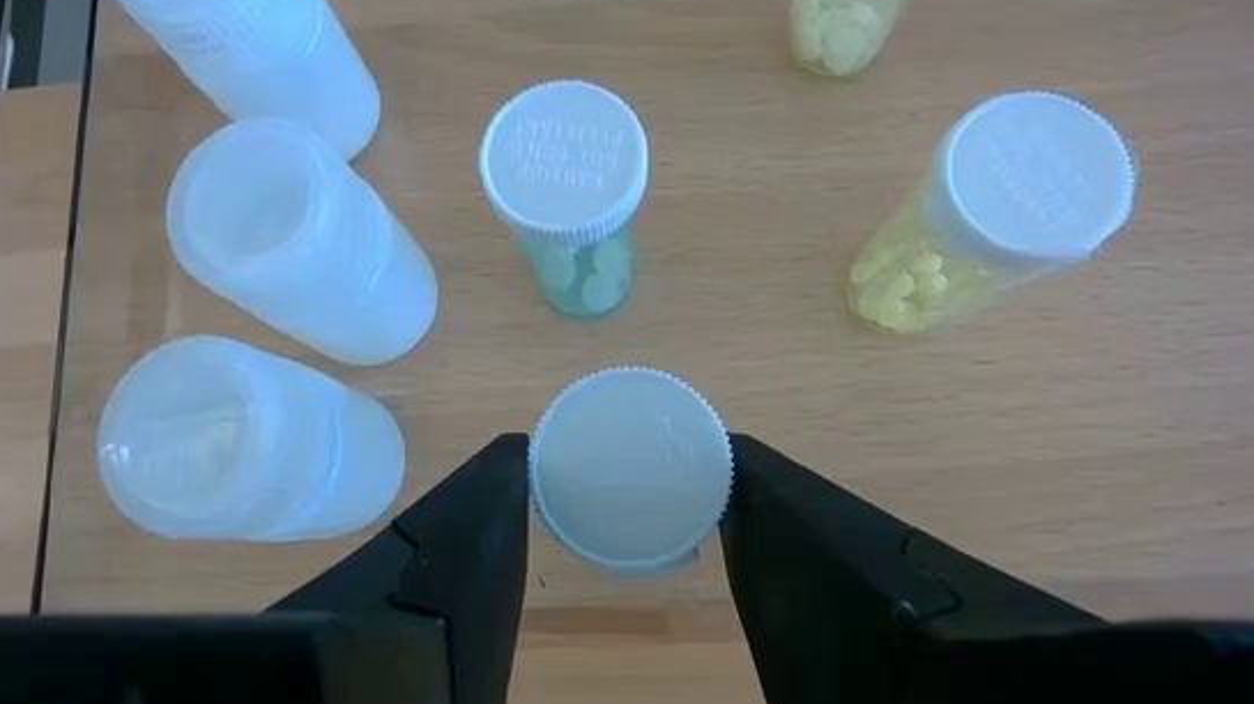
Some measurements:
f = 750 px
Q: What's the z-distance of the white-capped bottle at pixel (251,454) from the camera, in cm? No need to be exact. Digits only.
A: 11
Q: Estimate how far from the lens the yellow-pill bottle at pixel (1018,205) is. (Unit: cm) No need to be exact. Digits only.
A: 11
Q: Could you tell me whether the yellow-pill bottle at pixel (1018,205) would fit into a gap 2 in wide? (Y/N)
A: Y
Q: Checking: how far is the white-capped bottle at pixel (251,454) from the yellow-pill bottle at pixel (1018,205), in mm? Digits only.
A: 119
